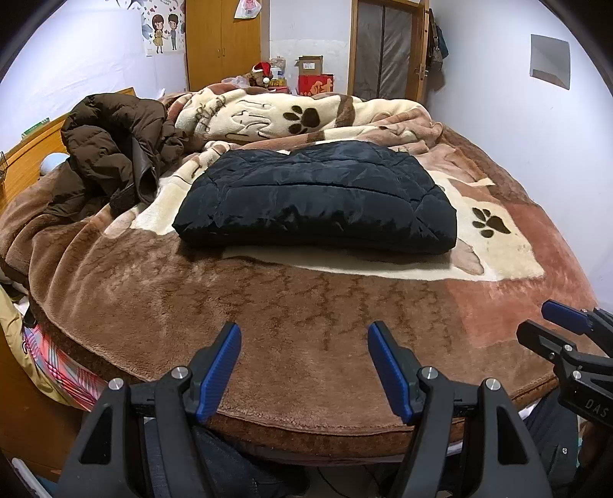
distance between pixel 204,225 and the black jacket seen at 317,195	18.7cm
pixel 441,140 depth (from camera)	85.6cm
direct distance pixel 284,220–pixel 485,289	38.2cm
distance camera to the black jacket seen at 317,195	34.7cm
depth offset pixel 227,174 relative to pixel 284,220	6.4cm
depth to pixel 464,181	60.8cm
measured depth of pixel 493,193	54.1cm
depth reading for pixel 485,289	34.0cm
